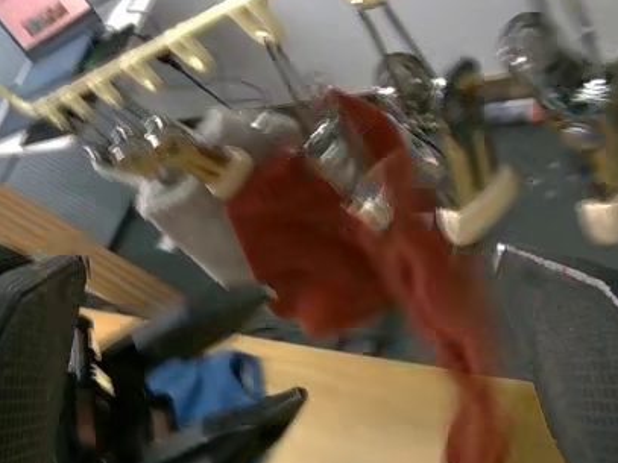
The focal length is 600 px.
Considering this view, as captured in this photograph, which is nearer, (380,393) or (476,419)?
(476,419)

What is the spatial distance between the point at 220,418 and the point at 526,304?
129 mm

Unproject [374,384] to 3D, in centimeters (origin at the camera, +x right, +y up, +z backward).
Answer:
(4.1, -9.9, -39.5)

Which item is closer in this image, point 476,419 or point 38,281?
point 38,281

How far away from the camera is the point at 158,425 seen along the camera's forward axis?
0.782ft

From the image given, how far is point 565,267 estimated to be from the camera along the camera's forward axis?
9.1 cm

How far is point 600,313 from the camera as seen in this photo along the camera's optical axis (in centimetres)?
8.2

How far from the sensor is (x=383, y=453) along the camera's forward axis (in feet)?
1.212

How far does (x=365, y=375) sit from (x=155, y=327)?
7.39 inches

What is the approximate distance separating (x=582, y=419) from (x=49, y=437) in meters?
0.075

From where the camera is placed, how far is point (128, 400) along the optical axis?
0.232 m

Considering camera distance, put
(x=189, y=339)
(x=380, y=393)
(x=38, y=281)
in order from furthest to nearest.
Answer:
(x=380, y=393) → (x=189, y=339) → (x=38, y=281)

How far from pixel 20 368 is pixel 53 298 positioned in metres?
0.016

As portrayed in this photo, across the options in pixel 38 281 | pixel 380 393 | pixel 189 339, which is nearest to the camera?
pixel 38 281

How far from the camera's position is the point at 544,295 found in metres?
0.096

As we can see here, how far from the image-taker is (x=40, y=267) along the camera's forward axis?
0.089 meters

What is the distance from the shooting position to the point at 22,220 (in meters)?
0.540

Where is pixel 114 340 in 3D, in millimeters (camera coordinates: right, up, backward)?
(-83, -47, -247)

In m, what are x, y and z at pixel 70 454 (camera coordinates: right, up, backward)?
(-0.084, -0.079, -0.205)

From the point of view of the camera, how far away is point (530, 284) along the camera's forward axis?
10.0cm

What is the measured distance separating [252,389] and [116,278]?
252 millimetres

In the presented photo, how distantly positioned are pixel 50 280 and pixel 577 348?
0.076 m
